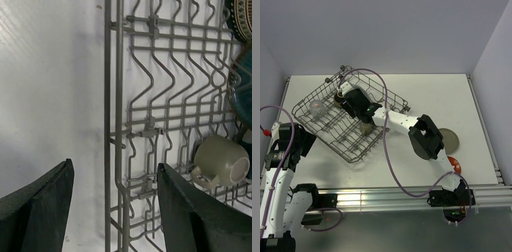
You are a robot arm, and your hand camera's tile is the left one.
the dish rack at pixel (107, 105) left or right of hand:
Left
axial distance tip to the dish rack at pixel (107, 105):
14 centimetres
